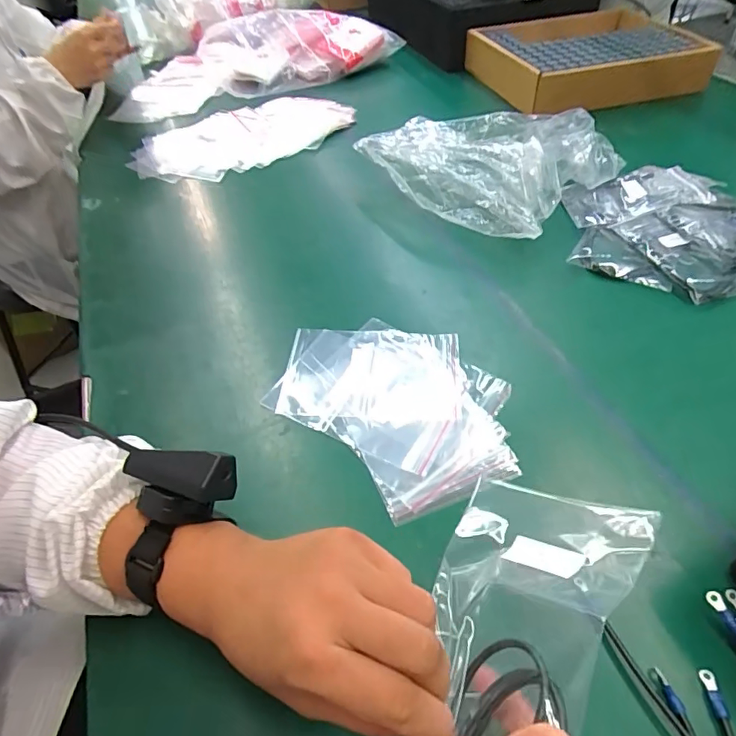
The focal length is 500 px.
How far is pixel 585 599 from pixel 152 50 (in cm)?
159.9

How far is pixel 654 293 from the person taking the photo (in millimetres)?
577

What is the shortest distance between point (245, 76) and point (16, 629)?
1.12 metres

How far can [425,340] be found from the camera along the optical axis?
54.1 cm

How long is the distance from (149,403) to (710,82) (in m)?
1.14

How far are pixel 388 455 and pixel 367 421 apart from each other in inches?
1.72

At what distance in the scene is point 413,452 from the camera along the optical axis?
1.440ft

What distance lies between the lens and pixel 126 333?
1.822ft

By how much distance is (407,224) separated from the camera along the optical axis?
2.319ft

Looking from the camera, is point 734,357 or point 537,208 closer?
point 734,357

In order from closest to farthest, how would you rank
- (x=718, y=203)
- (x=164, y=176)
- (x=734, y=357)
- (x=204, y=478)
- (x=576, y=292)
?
1. (x=204, y=478)
2. (x=734, y=357)
3. (x=576, y=292)
4. (x=718, y=203)
5. (x=164, y=176)

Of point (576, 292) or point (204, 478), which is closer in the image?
point (204, 478)

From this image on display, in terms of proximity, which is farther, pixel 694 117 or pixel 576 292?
pixel 694 117

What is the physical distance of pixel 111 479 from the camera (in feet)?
1.07

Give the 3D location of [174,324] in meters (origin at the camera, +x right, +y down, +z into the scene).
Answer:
(-0.221, -0.050, 0.568)

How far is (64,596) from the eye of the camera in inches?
12.23

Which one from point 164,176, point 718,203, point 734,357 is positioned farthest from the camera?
point 164,176

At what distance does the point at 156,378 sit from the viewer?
509 mm

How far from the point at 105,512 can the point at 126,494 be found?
0.02 metres

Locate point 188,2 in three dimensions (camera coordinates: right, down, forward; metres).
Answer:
(-0.462, -0.943, 1.282)

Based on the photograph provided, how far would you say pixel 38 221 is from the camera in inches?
38.05

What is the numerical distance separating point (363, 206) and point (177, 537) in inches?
22.51

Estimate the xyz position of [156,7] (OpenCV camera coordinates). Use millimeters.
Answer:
(-526, -897, 1237)
